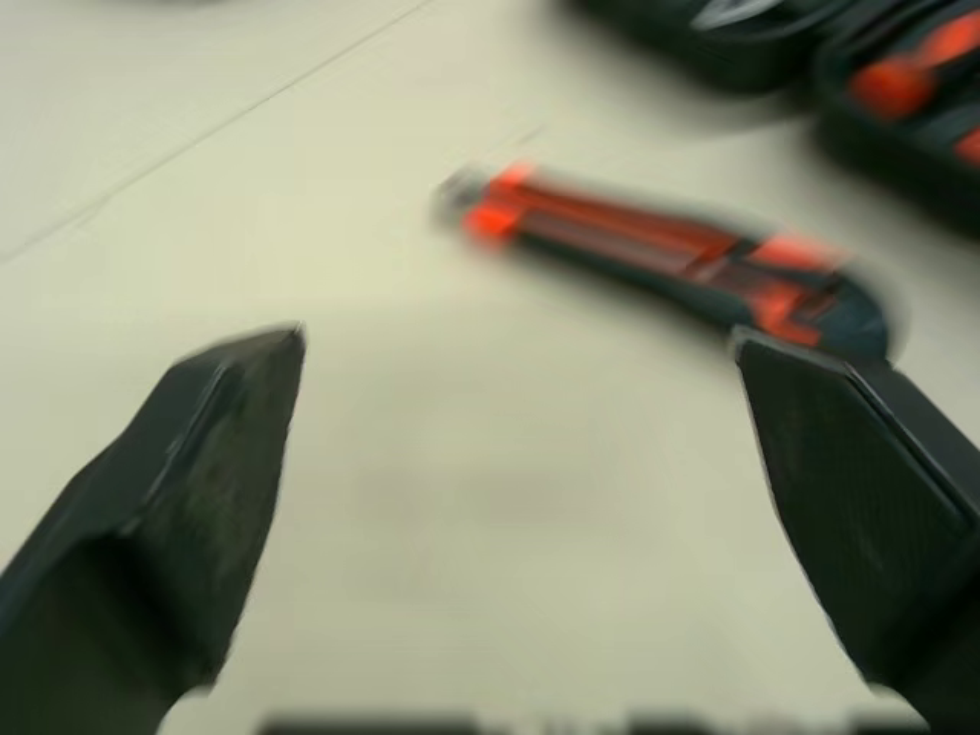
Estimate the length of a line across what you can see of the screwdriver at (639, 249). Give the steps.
Actual size ≈ 16.0 cm
Edge pixels: (440, 196), (882, 314)
Size in pixels = sqrt((882 - 440)^2 + (314 - 196)^2) = 457 px
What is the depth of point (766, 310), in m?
0.175
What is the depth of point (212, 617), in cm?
6.6
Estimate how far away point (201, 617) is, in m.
0.064
